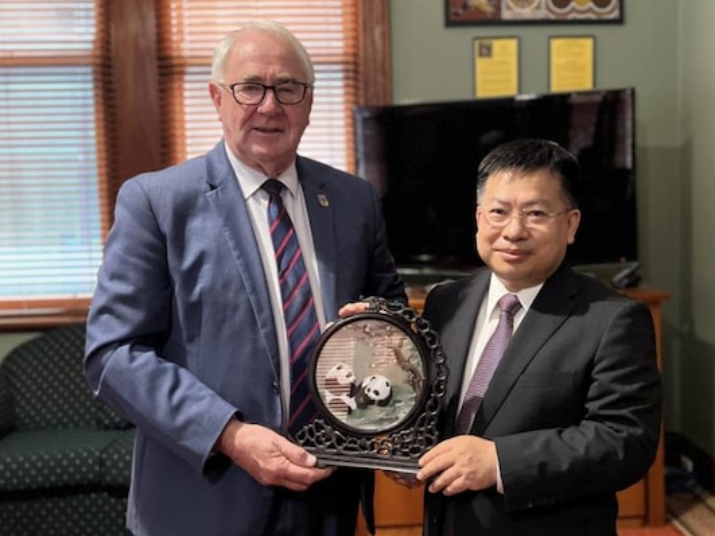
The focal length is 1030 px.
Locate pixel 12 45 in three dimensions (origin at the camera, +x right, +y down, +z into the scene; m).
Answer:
(-1.40, -0.91, 4.27)

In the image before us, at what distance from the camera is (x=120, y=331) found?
1.63 meters

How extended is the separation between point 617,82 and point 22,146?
2495 millimetres

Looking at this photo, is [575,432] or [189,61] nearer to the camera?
[575,432]

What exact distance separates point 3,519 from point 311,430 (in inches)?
97.2

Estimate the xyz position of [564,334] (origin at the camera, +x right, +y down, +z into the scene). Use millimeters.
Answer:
(305, 98, 1499)

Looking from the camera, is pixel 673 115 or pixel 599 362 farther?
pixel 673 115

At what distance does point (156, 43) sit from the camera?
4.28m

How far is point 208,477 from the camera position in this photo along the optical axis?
1621 mm

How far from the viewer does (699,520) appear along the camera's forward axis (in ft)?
12.4

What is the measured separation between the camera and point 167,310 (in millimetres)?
1678

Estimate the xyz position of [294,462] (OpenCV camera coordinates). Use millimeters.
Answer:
(-94, 289, 1520)

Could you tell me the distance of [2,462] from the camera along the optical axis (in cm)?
357

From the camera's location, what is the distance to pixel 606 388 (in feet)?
4.80

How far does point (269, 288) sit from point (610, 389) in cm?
56

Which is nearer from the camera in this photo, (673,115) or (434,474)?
(434,474)

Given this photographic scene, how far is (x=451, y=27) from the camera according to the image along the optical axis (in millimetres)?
4302

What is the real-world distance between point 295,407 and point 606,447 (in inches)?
19.9

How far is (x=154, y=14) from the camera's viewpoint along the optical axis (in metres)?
4.26

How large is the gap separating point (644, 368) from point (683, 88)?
3.13 meters

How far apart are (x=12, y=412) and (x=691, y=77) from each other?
3.04m
